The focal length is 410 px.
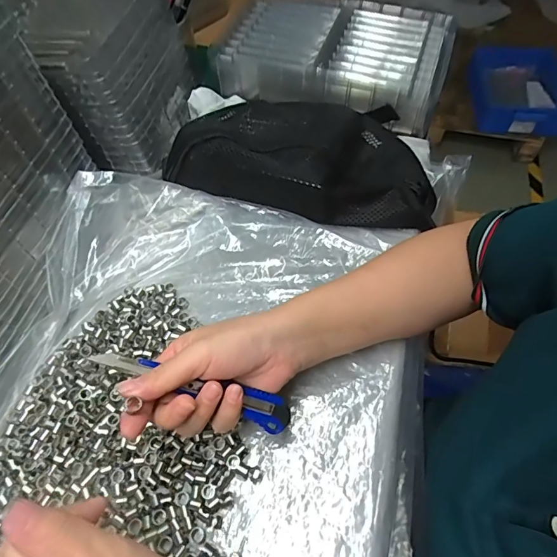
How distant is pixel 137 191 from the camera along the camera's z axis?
0.443 m

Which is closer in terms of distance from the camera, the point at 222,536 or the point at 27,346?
the point at 222,536

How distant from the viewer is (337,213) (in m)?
0.419

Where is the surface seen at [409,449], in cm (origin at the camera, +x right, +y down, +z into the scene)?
(13.1, 17.1, 40.7)

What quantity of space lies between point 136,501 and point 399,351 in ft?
0.796

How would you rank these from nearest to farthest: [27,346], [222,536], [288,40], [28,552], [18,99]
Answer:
[28,552] → [222,536] → [18,99] → [27,346] → [288,40]

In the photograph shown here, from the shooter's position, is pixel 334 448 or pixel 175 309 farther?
pixel 175 309

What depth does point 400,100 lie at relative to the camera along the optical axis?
18.56 inches

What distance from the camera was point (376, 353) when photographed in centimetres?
35.8

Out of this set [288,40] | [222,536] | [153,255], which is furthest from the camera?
[288,40]

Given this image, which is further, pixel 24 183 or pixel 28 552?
pixel 24 183

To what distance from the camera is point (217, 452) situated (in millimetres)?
318

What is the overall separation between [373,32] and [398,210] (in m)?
0.270

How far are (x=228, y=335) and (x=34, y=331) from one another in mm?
204

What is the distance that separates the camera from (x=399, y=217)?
41.6 cm

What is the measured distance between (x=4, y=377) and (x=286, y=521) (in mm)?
262

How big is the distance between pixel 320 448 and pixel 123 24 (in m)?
0.434

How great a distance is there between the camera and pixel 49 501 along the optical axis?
305 mm

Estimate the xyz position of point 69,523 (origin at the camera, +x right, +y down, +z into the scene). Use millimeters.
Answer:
(-101, 119, 197)

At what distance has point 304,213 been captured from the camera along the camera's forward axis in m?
0.426

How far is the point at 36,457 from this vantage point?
1.062 ft

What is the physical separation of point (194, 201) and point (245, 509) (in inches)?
11.88

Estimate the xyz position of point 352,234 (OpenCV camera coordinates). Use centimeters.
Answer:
(7.7, -4.6, 42.6)
